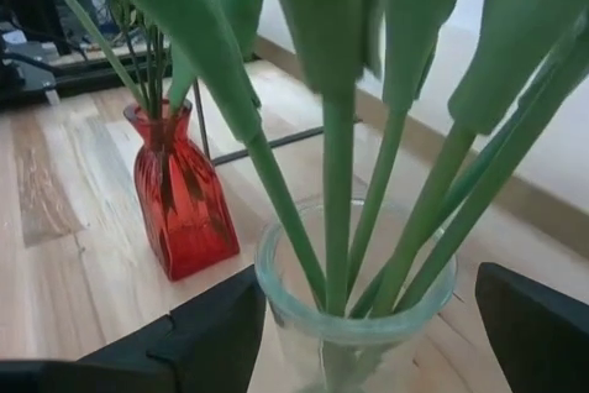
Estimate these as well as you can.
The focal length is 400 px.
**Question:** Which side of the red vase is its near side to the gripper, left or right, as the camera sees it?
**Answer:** Right.

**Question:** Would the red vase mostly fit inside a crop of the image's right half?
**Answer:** No.

